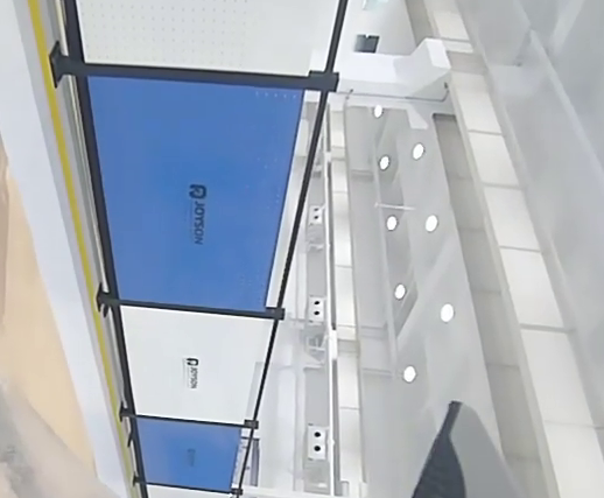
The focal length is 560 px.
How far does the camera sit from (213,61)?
246.5cm

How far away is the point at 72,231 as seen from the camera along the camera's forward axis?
279.1 cm

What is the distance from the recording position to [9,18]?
1.94 metres

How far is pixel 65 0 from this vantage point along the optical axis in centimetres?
226.9

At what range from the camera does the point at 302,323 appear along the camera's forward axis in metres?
8.22

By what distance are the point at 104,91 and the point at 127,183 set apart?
48.8 centimetres

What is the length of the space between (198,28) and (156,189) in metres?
0.81

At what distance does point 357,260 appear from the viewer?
357.14 inches

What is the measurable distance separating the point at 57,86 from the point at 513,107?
7.28 meters

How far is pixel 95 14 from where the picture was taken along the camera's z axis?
230.5 cm

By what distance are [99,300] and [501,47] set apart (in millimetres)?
6978

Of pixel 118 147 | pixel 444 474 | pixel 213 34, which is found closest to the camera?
pixel 444 474

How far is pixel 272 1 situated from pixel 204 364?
2.40 meters

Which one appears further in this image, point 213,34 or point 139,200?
point 139,200

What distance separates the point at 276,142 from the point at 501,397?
5.95 metres

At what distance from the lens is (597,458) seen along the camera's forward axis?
6.84 m

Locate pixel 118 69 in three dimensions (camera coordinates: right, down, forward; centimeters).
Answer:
(-77.4, -76.6, 246.4)

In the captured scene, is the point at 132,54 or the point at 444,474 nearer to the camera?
the point at 444,474

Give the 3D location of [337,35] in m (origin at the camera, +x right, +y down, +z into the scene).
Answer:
(0.118, -0.804, 2.435)

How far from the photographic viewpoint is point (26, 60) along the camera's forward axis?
6.846 ft

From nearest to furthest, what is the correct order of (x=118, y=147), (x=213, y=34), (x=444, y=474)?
(x=444, y=474) < (x=213, y=34) < (x=118, y=147)

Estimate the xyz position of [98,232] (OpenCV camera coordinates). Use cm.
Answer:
(-112.4, -11.8, 309.2)
